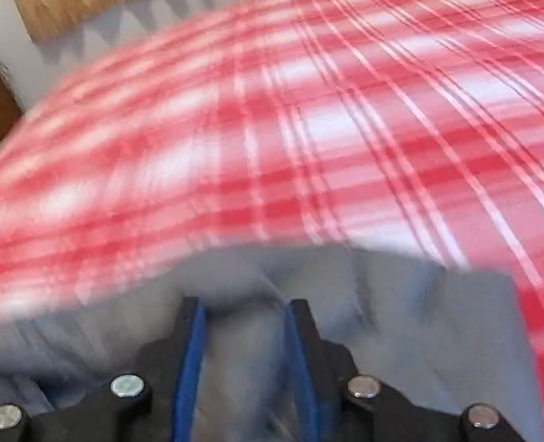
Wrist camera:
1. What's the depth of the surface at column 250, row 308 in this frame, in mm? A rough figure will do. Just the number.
202
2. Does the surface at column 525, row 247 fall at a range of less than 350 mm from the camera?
yes
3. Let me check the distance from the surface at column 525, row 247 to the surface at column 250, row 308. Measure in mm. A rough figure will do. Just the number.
170
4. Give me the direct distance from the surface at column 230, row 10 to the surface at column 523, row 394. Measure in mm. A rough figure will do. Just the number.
1063
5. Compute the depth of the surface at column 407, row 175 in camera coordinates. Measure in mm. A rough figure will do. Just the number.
293
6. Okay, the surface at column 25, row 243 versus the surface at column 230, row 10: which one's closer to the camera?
surface at column 25, row 243
